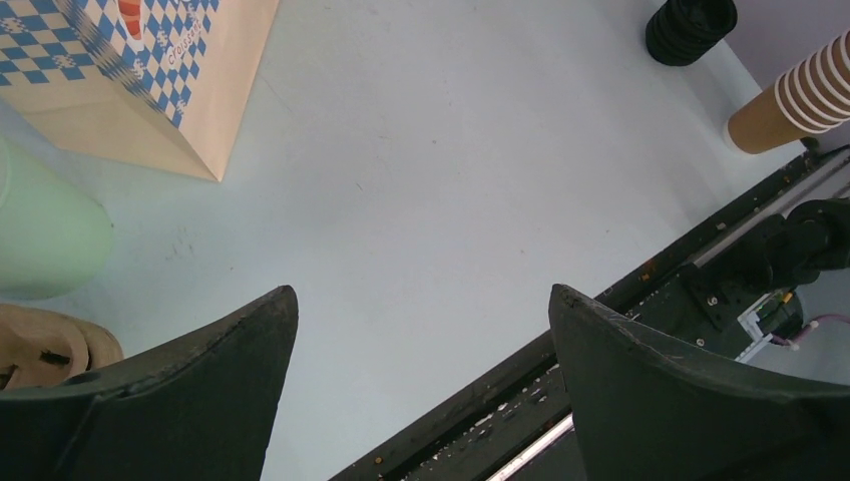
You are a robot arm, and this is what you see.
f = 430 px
To drag the pale green cup at (54, 222) toward the middle of the image, which side of it do you hold, left or right?
Options: right | left
right

A hand reaching in from which edge of the photo is less likely to knock the pale green cup at (54, 222), left or right?
Options: left | right
right

